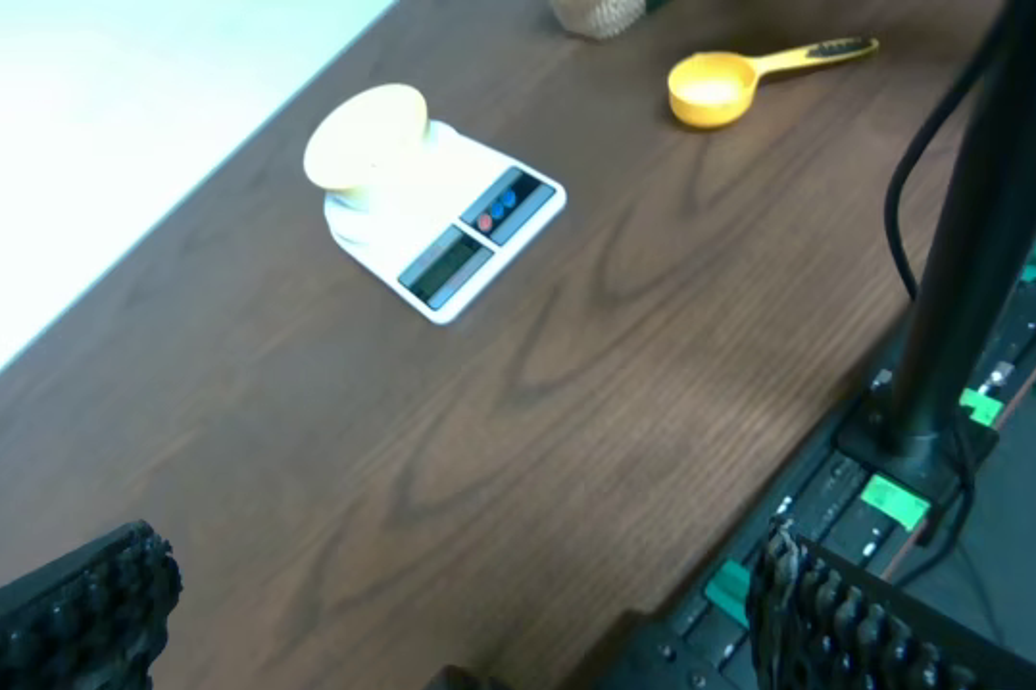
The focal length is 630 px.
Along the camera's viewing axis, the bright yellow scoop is 19 in out.
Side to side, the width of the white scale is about 6 in.
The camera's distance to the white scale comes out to 21 in.
